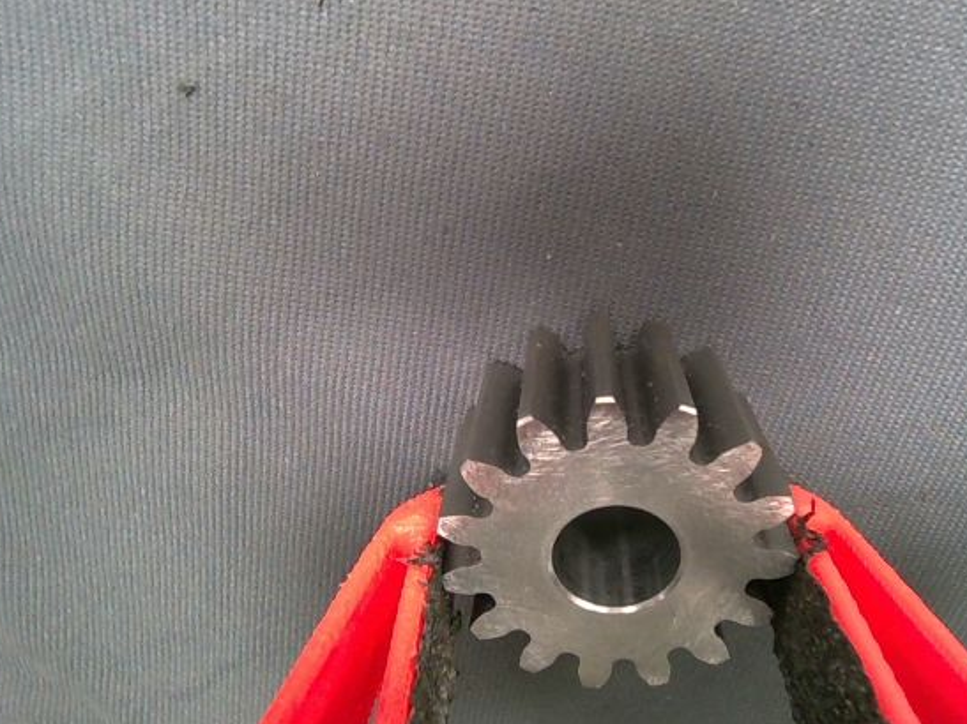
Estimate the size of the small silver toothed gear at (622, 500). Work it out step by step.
True size ≈ 3.8 cm
Endpoints: (445, 506), (788, 496)
Apparent size = √((788 - 445)² + (506 - 496)²) = 343 px
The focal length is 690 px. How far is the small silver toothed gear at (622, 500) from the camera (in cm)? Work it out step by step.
Depth = focal length × true size / apparent size = 690 × 3.8 / 343 = 7.6 cm
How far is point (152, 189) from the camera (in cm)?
8.9
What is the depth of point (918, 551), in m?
0.10
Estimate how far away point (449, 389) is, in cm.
9.8
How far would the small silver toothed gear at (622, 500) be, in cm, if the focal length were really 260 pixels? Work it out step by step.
Depth = focal length × true size / apparent size = 260 × 3.8 / 343 = 2.9 cm
